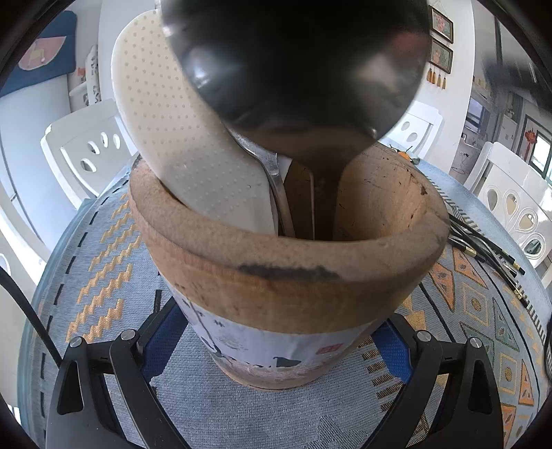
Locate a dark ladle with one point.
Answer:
(297,59)

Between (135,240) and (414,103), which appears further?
(414,103)

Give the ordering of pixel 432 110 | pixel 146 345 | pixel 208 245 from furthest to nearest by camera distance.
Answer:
pixel 432 110 > pixel 146 345 > pixel 208 245

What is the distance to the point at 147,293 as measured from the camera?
0.15 meters

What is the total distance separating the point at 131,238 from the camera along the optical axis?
19.1 centimetres

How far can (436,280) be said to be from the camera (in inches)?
6.46

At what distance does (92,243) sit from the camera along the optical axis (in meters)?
0.18

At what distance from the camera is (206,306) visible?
1.59 inches

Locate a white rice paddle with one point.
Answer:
[183, 138]

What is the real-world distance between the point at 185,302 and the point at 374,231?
0.263 feet

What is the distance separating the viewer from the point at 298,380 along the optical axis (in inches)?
3.19

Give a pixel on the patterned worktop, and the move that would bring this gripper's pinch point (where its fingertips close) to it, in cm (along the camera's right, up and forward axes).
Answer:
[114,242], offset (-17.4, 2.2, 5.4)

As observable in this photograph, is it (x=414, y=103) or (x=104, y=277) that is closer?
(x=104, y=277)

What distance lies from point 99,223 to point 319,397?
0.958 ft

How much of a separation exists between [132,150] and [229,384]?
2.363 feet

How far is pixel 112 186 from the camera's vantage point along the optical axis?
28.2 centimetres

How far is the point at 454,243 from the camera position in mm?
203

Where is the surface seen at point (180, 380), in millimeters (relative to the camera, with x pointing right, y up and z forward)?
(-59, -94, 99)

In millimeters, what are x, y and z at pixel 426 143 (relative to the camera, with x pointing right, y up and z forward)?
(512, 293, 524)

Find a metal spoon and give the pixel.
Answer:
[276, 173]

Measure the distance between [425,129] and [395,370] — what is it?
0.77 meters
